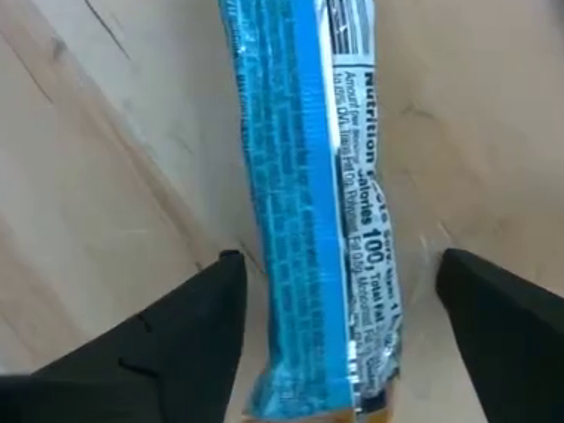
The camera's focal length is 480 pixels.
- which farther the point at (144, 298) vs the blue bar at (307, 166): point at (144, 298)
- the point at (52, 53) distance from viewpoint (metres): 0.108
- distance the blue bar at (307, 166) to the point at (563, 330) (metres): 0.044
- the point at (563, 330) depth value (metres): 0.065
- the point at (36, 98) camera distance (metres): 0.111
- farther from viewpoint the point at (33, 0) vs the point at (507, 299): point at (33, 0)
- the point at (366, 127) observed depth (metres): 0.078
